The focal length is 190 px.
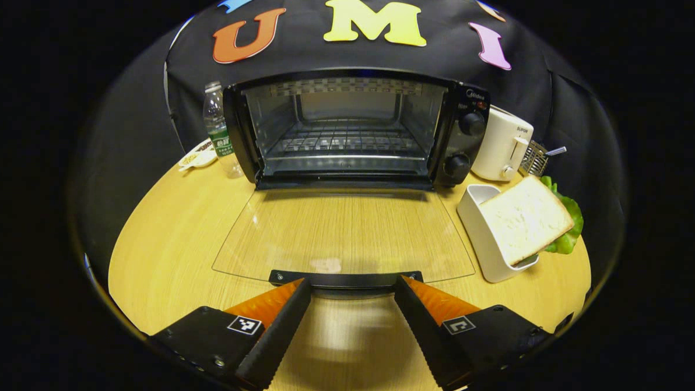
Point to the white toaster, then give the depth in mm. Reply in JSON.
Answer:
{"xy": [502, 150], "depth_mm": 234}

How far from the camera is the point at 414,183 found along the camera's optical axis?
0.256 meters

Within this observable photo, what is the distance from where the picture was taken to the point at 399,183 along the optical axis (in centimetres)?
25.7

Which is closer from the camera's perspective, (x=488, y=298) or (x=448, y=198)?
(x=488, y=298)

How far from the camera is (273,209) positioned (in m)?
0.256

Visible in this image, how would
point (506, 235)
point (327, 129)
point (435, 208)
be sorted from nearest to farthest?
point (506, 235), point (435, 208), point (327, 129)

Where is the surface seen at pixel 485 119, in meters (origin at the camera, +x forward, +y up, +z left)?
(0.170, 0.115, -0.173)

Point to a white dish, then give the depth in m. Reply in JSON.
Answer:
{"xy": [480, 235], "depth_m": 0.171}

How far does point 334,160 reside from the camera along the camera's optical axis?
0.266 m

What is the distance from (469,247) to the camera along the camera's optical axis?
0.622ft

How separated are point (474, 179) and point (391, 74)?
270mm

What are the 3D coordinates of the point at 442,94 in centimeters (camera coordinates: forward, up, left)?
(16.5, 13.5, -10.7)

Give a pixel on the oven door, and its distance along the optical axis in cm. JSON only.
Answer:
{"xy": [343, 232], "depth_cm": 22.4}

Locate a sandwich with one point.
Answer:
(527,218)

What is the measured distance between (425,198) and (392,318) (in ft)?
0.639

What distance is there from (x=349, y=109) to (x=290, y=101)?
5.17 inches

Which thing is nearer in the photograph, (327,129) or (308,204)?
(308,204)

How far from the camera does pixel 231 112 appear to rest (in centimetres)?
17.8

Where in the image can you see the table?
(176, 224)

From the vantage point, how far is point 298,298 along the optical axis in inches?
4.39

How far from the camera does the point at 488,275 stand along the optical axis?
14.5 centimetres

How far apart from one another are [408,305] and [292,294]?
0.083m
